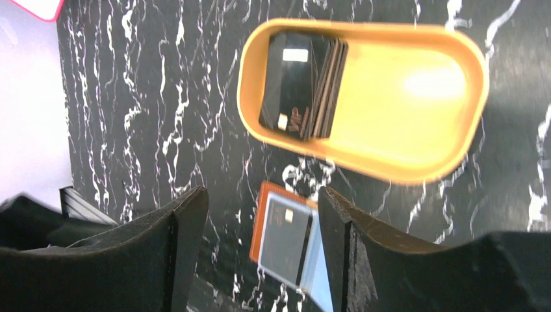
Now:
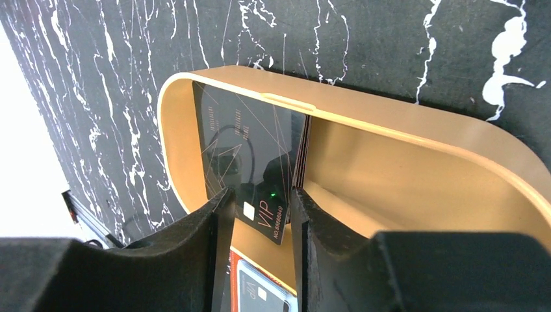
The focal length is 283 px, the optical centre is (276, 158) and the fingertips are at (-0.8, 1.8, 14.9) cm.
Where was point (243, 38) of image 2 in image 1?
[302, 15]
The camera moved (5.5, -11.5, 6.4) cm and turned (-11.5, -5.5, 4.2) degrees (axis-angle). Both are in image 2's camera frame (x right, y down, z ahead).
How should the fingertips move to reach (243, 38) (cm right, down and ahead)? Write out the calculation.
Match in image 1: (302, 15)
Lens distortion: small
Corrected for the turn = (302, 15) rotated by (11.5, 5.5, -4.2) degrees = (321, -71)
Shift in y = -71 − 38 = -109 px
Pixels from centre = -71 − 158 = -229 px
Depth = (focal length × move down − pixels from centre × move ahead) / shift = (283 × (-11.5) − (-229) × 6.4) / (-109) = (-3254.5 − (-1465.6)) / (-109) = -1788.9 / (-109) = 16.4 cm
Right of the camera = (x − centre x) × depth / focal length = (243 − 276) × 16.4 / 283 = -1.9 cm
Down from the camera = (y − centre y) × depth / focal length = (38 − 158) × 16.4 / 283 = -7.0 cm
From the fingertips = (right, down, depth) − fingertips = (-1.9, -7.0, 16.4) − (-0.8, 1.8, 14.9) = (-1.1, -8.8, 1.5) cm
Between the fingers? no
